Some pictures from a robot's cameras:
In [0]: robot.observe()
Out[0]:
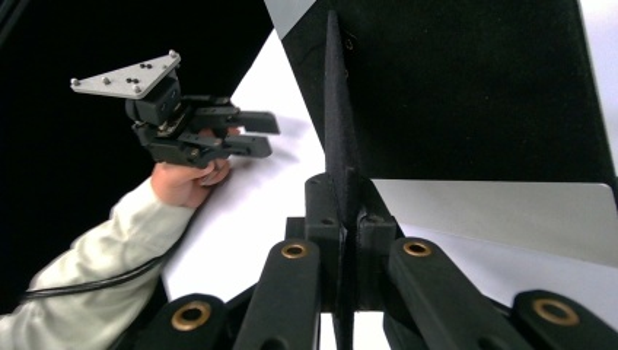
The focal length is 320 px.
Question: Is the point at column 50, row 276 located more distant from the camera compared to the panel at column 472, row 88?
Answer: Yes.

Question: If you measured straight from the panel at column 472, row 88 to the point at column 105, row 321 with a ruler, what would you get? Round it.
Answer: 48 cm.

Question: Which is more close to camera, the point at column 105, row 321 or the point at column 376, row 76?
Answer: The point at column 376, row 76.

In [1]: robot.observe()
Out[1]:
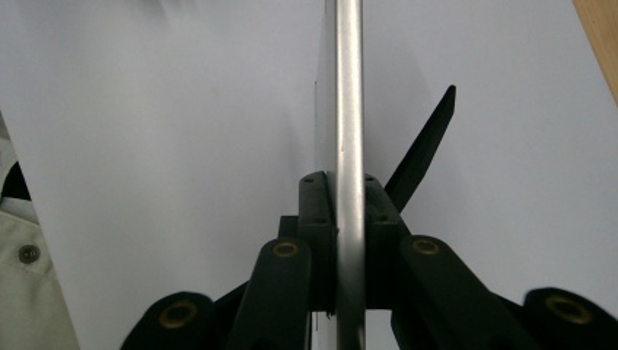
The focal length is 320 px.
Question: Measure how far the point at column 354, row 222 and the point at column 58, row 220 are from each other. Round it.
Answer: 28 cm.

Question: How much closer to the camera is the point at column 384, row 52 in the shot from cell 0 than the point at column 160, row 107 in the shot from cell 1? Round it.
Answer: 16 cm.

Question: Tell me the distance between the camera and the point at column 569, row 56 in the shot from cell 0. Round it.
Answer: 7 cm.

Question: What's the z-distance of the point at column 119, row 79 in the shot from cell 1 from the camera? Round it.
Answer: 26 cm.

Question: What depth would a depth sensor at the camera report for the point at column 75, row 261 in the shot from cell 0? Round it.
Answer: 39 cm.

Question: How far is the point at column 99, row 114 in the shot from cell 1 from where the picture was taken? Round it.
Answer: 26 cm.

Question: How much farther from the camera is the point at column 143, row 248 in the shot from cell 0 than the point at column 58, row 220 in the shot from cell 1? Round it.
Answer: 13 cm.

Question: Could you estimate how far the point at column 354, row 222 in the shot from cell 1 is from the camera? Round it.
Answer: 8 cm.

